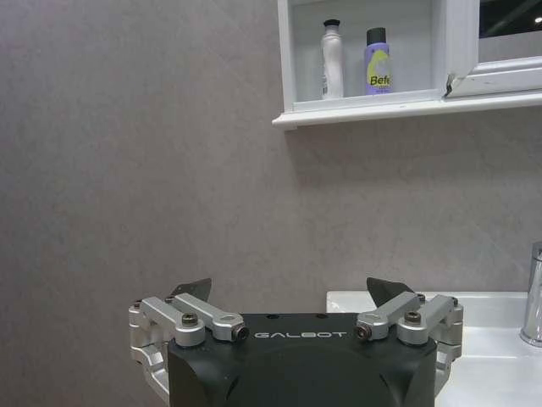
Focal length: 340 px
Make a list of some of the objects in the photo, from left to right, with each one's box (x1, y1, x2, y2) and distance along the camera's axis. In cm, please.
- white wall cabinet: [273, 0, 542, 129]; 58.1 cm
- white bottle: [321, 20, 344, 99]; 63.0 cm
- white sink: [327, 292, 542, 407]; 60.5 cm
- purple bottle: [365, 27, 392, 95]; 61.2 cm

